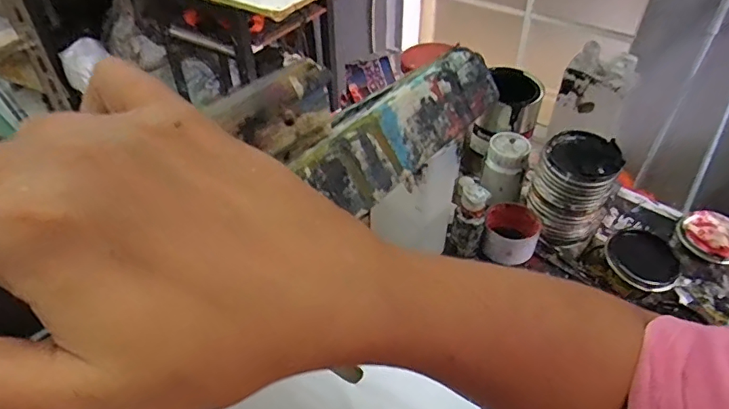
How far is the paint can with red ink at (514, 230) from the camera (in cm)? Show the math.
Endpoints: (511, 202), (511, 266)
Physical size ≈ 9.0 cm
Size in pixels = 266 - 202 = 64 px
Focal length ≈ 500 px
Depth = focal length · physical size / size in pixels = 500 · 9.0 / 64 = 70.3 cm
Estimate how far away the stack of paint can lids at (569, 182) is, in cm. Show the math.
Endpoints: (594, 133), (547, 243)
Physical size ≈ 16.8 cm
Size in pixels = √((594 - 547)² + (243 - 133)²) = 120 px
Depth = focal length · physical size / size in pixels = 500 · 16.8 / 120 = 70.0 cm
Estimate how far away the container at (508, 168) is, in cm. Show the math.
Endpoints: (512, 132), (491, 205)
Physical size ≈ 11.6 cm
Size in pixels = √((512 - 491)² + (205 - 132)²) = 76 px
Depth = focal length · physical size / size in pixels = 500 · 11.6 / 76 = 76.3 cm
